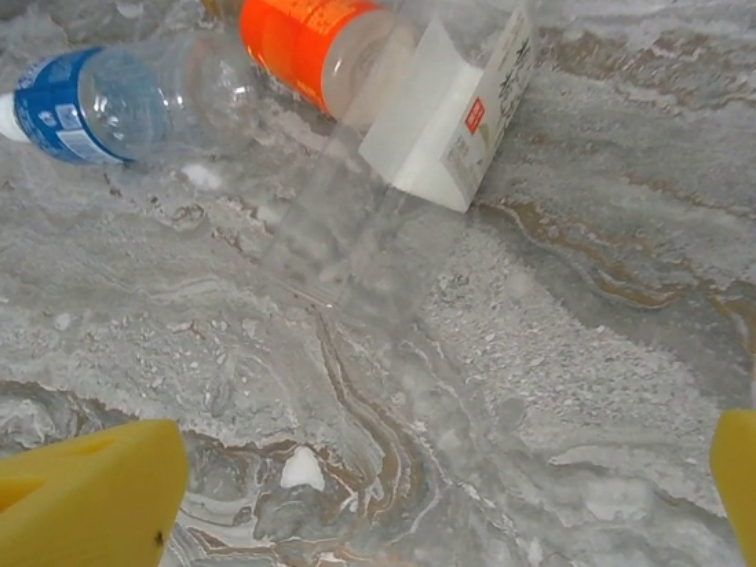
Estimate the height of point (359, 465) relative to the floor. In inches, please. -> About 0.0 inches
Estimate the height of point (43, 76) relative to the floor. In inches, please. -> About 2.5 inches
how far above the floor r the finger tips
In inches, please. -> About 5.4 inches
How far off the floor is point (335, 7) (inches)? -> About 2.5 inches
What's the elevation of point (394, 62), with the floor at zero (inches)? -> About 2.3 inches
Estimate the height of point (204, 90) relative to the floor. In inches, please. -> About 1.6 inches
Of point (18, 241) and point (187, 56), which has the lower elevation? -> Point (18, 241)
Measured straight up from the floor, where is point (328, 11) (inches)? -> About 2.5 inches
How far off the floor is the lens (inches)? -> About 9.2 inches
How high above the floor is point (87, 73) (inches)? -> About 2.5 inches
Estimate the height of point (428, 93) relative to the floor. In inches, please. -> About 2.3 inches
